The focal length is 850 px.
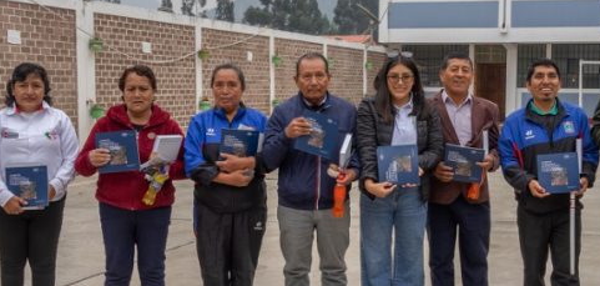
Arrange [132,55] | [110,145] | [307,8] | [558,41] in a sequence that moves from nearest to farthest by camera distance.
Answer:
[110,145]
[132,55]
[558,41]
[307,8]

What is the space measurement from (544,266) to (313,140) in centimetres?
149

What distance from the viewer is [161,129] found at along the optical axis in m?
4.70

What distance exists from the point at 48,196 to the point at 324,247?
57.1 inches

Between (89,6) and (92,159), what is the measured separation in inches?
402

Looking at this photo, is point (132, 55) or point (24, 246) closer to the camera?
point (24, 246)

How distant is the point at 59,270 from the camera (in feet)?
22.2

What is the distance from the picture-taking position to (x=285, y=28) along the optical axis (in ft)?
224

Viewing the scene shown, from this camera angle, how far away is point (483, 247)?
15.4 feet

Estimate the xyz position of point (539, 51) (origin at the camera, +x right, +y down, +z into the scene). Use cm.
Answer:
(717, -273, 2506)

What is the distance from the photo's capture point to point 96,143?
4503 mm

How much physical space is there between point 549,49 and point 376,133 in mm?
21059

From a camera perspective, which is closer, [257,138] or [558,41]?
[257,138]

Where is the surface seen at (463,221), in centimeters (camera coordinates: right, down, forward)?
(91, 44, 468)

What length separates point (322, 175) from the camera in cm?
453

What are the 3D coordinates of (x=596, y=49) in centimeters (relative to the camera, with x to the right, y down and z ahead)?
(856, -271, 2402)

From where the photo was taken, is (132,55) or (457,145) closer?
(457,145)

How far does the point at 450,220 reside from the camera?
475cm

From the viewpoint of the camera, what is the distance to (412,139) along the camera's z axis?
4.54 metres

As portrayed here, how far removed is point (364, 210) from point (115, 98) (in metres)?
11.0

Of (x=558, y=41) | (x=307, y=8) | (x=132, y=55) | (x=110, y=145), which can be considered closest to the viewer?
(x=110, y=145)

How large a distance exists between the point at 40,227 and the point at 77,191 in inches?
300

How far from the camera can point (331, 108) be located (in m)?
4.59
